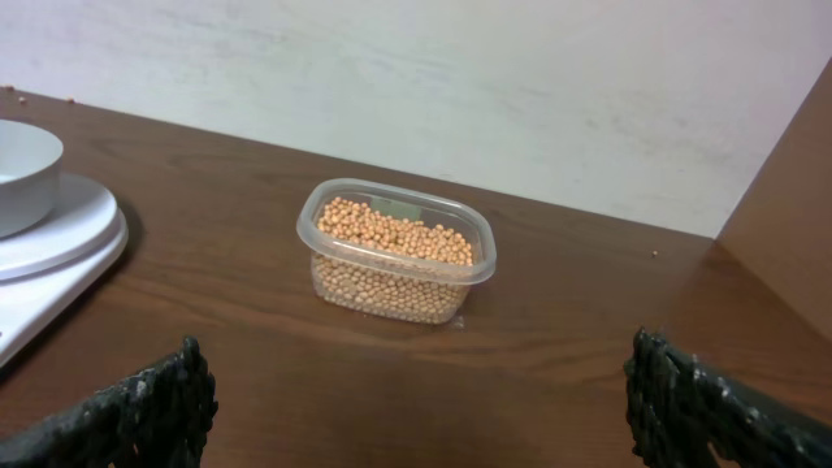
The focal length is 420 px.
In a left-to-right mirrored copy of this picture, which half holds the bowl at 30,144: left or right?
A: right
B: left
A
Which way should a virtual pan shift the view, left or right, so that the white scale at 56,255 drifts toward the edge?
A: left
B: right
B
